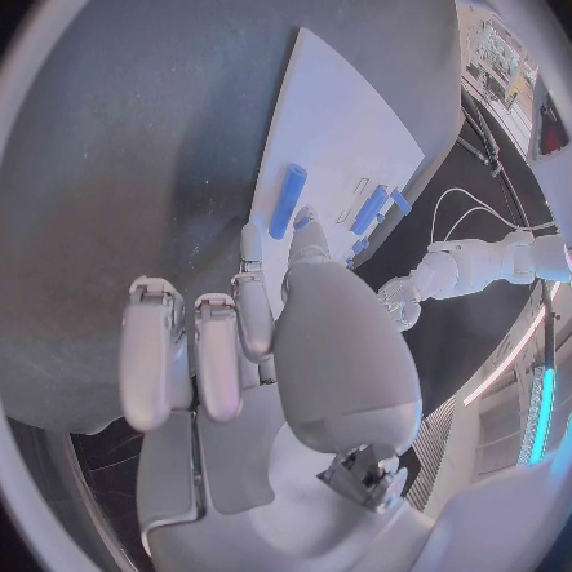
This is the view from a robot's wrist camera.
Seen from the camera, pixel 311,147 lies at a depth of 109 mm.
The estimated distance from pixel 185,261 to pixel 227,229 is 38 mm.
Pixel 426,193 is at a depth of 556 mm.
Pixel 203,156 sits 76 mm from the camera.
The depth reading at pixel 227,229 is 127 mm.
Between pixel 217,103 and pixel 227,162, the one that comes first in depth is pixel 217,103.
